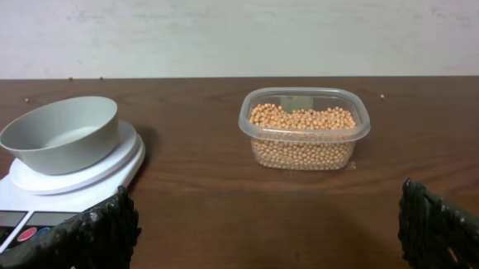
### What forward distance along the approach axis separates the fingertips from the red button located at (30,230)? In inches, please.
4.8 in

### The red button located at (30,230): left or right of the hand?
Left

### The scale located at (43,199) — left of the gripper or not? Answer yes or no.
Yes

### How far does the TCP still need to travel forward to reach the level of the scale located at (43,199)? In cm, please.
15.7 cm

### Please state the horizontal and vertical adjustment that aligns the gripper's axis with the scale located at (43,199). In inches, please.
9.6 in left, 5.2 in down

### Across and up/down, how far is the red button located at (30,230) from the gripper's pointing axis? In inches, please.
9.1 in left, 5.5 in down

